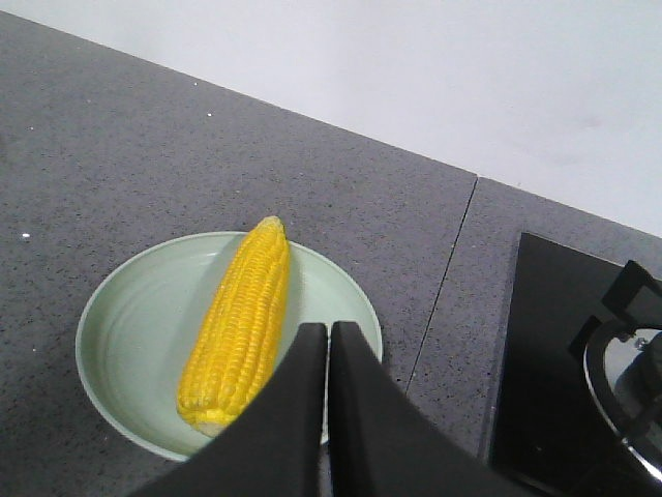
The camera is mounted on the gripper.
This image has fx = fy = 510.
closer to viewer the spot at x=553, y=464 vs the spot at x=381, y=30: spot at x=553, y=464
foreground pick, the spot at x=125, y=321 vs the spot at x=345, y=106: spot at x=125, y=321
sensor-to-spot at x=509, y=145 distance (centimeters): 60.6
